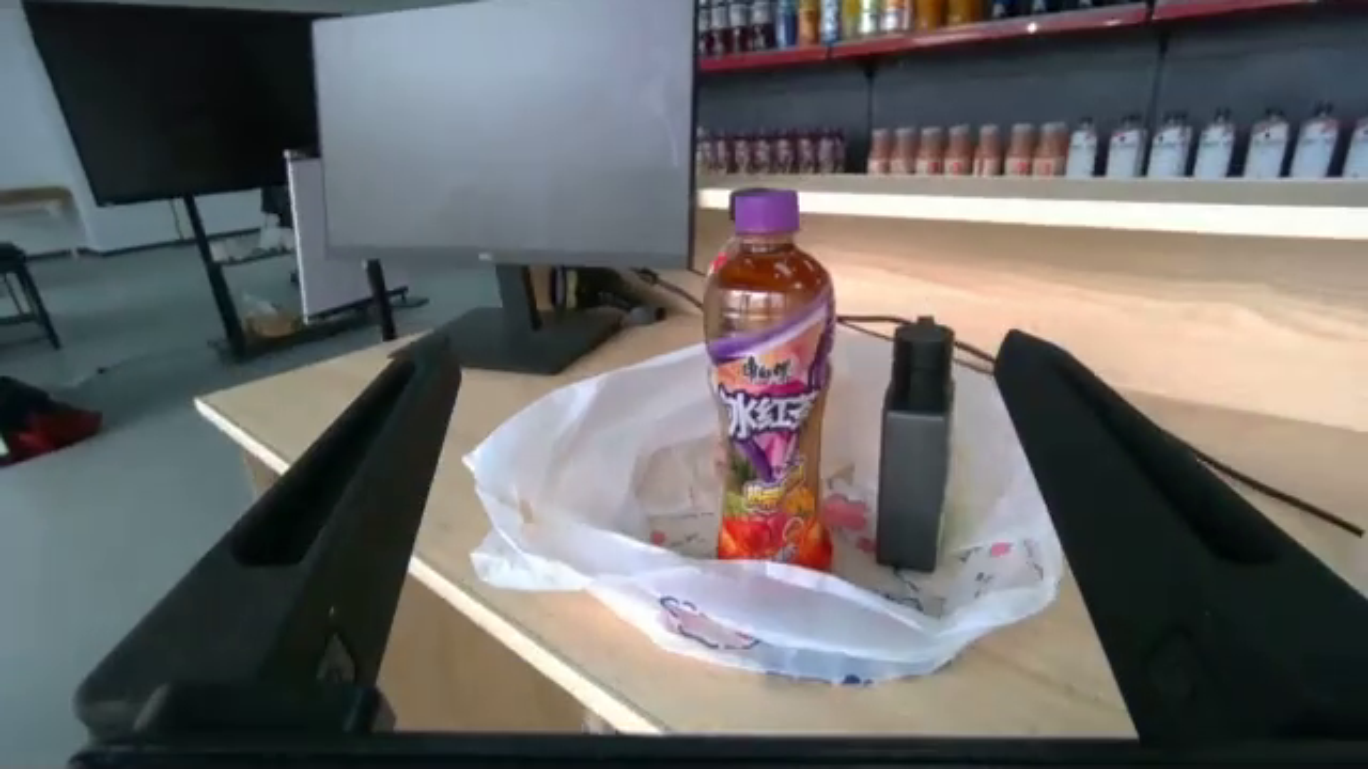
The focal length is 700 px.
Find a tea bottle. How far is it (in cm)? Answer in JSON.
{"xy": [772, 396], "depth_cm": 33.2}
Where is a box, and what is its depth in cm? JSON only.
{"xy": [920, 447], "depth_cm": 38.4}
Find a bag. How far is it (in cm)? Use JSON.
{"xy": [620, 503], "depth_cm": 48.5}
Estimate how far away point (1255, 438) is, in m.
0.535
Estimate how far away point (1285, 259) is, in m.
0.518
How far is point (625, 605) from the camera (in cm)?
37.5
